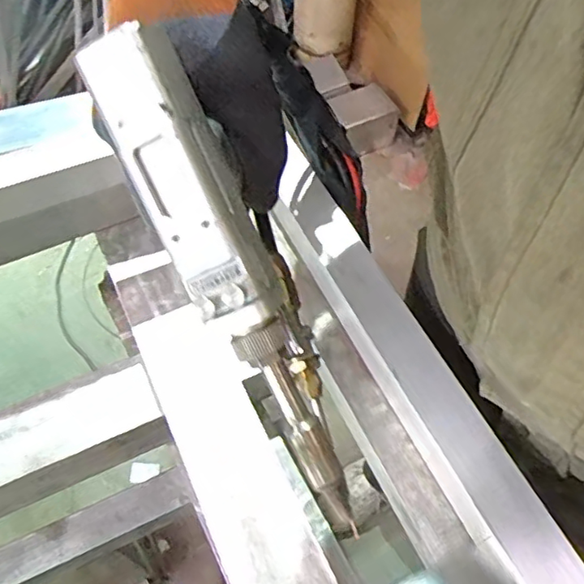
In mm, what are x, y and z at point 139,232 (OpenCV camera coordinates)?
(-222, -86, 836)

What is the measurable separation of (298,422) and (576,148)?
16.4 centimetres

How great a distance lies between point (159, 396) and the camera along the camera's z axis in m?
0.753

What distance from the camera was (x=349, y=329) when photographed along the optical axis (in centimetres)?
57.8

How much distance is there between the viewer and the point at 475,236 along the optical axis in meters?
0.260

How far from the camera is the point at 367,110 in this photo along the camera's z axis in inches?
68.27

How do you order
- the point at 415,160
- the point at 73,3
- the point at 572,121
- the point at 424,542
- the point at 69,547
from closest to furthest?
the point at 572,121
the point at 424,542
the point at 69,547
the point at 415,160
the point at 73,3

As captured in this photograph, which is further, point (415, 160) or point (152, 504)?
point (415, 160)

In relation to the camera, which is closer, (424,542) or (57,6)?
(424,542)

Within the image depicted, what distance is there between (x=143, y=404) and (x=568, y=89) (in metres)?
0.677

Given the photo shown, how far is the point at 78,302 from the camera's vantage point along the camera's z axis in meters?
1.570

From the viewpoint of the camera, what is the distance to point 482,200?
0.819ft

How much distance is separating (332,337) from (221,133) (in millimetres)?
345

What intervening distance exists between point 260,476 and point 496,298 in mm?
615

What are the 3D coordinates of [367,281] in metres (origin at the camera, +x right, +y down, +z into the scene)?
(0.077, -0.010, 0.586)

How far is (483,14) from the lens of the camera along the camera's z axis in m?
0.211

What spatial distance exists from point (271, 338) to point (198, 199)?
69mm

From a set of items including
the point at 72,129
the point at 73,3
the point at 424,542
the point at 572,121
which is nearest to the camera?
the point at 572,121

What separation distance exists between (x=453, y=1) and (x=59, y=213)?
62.3 cm

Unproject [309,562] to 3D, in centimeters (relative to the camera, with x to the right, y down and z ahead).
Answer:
(1.8, 28.3, 60.3)

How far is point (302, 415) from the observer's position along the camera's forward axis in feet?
0.897

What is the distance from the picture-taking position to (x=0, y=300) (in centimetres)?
162.2

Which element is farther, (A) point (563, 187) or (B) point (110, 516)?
(B) point (110, 516)
